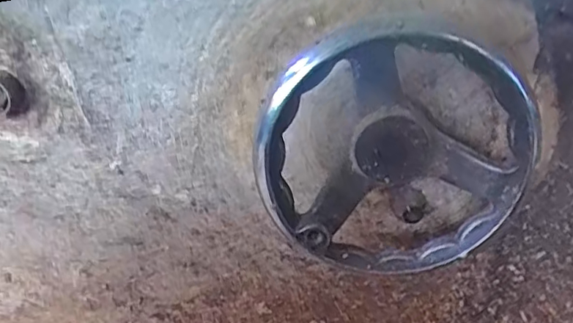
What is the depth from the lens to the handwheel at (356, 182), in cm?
32.2
